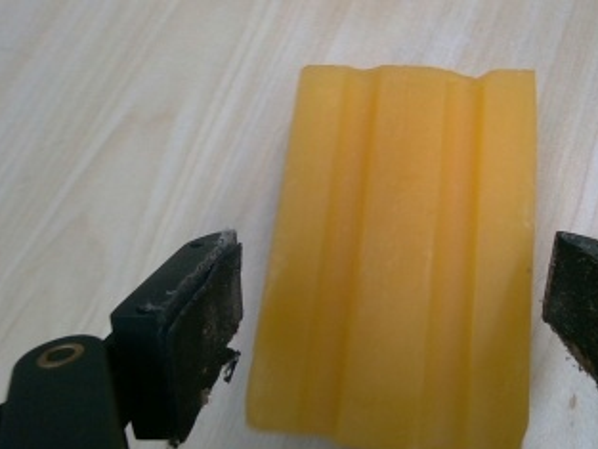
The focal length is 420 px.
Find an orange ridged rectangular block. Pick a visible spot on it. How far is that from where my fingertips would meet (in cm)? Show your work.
Where the fingertips would meet: at (392, 257), depth: about 11.4 cm
Orange ridged rectangular block: at (402, 258), depth: about 11.2 cm
Forward = object depth - fingertip depth = 11.2 - 11.4 = -0.2 cm
Right of the fingertips: about 0.2 cm
Down from the fingertips: about 0.0 cm
Straight-line distance = sqrt(forward^2 + right^2 + down^2) = sqrt((-0.2)^2 + 0.2^2 + 0.0^2) = 0.3 cm
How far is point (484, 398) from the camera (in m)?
0.102
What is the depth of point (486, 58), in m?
0.157
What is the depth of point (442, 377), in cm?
10.5
